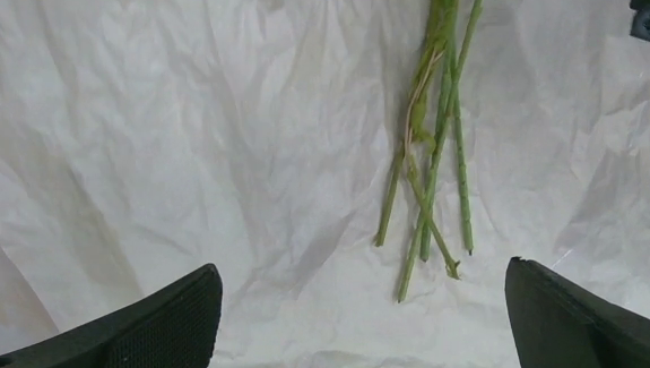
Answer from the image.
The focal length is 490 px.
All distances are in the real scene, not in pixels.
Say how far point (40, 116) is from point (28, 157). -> 2.1 cm.
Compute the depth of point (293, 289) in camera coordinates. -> 30.7 cm.
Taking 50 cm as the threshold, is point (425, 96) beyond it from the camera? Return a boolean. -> False
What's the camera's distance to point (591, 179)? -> 38.8 cm.
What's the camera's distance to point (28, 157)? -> 23.9 cm.
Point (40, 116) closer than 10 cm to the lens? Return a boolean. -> False
